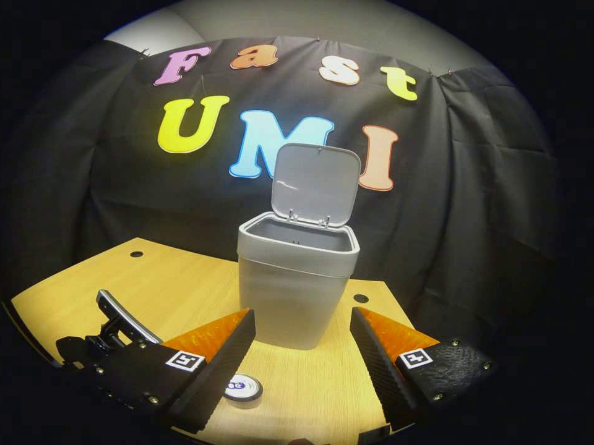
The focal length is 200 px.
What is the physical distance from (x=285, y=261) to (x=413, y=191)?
0.69 meters

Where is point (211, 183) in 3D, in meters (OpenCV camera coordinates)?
(-0.318, -0.164, 0.673)

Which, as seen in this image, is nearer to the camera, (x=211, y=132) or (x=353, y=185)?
(x=353, y=185)

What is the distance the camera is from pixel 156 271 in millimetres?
509

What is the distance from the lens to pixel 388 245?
0.76 meters

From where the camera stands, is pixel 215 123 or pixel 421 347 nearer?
pixel 421 347

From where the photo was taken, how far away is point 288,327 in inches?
12.83

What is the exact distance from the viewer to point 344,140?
26.23 inches

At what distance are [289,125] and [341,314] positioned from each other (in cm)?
73.9

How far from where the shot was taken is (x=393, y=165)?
27.19 inches

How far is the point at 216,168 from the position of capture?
663 millimetres

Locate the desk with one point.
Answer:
(178, 290)

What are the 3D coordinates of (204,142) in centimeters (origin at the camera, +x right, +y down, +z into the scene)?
(-35.7, -34.9, 63.6)

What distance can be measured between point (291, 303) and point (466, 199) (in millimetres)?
806

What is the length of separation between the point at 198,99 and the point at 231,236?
0.68 metres

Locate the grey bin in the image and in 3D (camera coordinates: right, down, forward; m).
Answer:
(295,284), at (-0.003, 0.110, 0.295)

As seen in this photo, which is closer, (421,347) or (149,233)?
(421,347)

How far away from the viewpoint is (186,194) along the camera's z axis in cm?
66.9

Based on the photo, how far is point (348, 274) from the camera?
0.29 m
